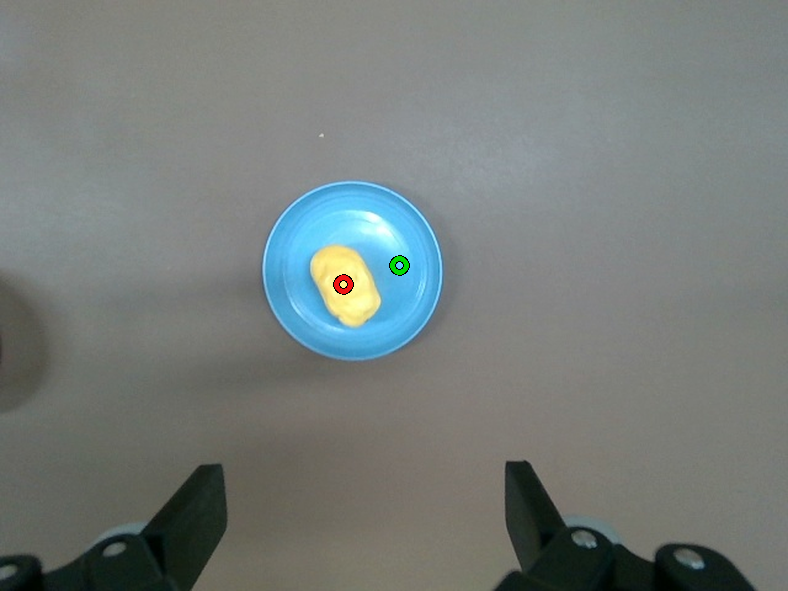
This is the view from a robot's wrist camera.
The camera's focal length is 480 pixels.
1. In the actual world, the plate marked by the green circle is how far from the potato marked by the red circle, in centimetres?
7.1cm
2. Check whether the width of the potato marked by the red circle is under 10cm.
yes
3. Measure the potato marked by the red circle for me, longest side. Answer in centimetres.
9.3cm
